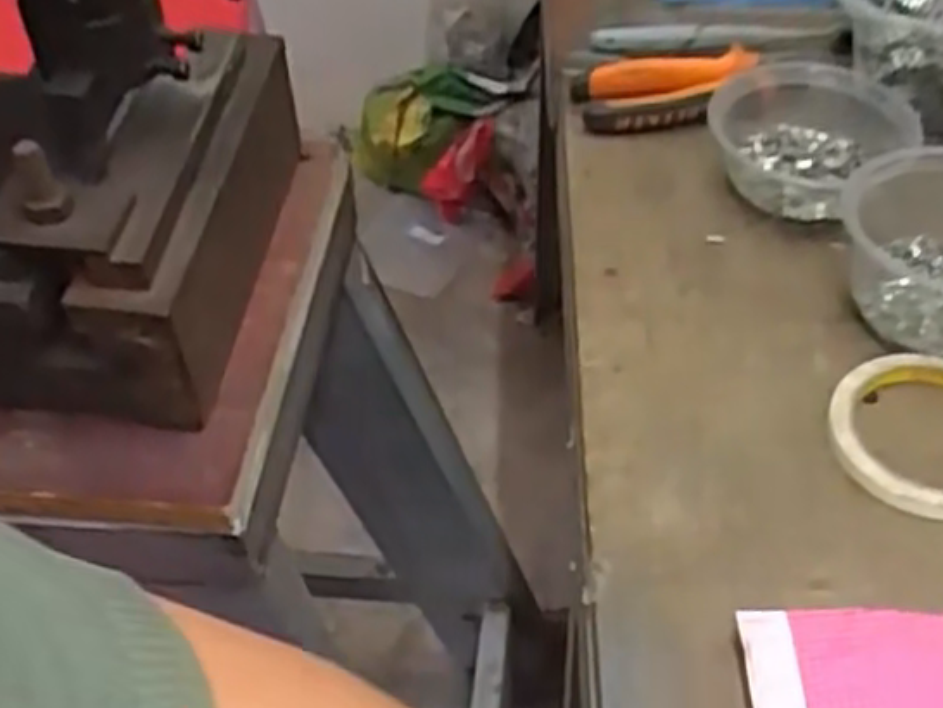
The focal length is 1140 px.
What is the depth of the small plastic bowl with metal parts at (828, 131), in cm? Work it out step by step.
Opposite edges: (710, 132), (923, 132)
True span ≈ 12.2 cm
Span in the image = 923 - 710 = 213 px
Depth = focal length × true span / span in the image = 1140 × 12.2 / 213 = 65.3 cm
